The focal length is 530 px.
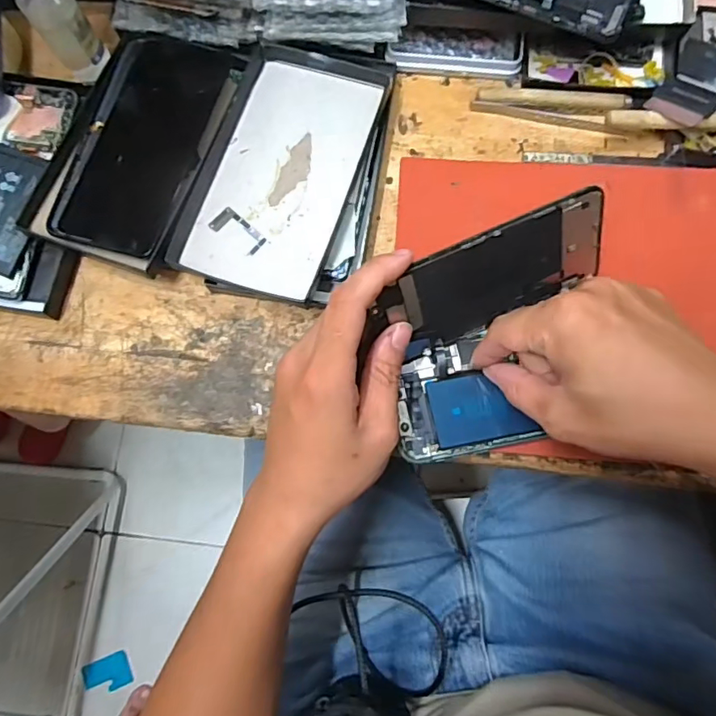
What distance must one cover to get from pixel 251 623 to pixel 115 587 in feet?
2.686

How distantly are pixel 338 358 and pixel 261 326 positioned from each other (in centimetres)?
11.1

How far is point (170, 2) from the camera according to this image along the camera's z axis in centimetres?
37.0

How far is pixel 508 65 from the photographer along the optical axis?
0.385 metres

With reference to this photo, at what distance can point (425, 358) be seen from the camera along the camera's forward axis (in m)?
0.342

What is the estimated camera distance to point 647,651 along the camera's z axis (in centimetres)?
41.5

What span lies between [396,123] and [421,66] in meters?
0.043

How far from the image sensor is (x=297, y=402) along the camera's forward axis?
278 mm

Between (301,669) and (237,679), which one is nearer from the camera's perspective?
(237,679)

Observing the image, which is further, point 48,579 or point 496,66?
point 48,579

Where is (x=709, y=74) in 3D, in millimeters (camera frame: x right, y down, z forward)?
(251, -203, 382)

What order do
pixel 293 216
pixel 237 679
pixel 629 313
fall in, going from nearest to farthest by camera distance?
1. pixel 629 313
2. pixel 237 679
3. pixel 293 216

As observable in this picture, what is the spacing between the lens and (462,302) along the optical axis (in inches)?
12.76

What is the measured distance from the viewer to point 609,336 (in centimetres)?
24.3

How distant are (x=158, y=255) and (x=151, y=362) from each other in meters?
0.072

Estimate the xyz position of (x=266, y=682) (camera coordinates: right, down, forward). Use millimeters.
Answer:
(-55, 195, 320)

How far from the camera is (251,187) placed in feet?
1.192

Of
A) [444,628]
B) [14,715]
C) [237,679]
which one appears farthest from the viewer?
[14,715]

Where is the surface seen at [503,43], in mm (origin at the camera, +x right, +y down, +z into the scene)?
(105, -228, 385)

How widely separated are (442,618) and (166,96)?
49.3 cm

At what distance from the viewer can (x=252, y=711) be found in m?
0.314

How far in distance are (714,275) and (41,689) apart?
3.723 feet

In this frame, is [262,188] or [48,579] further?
[48,579]
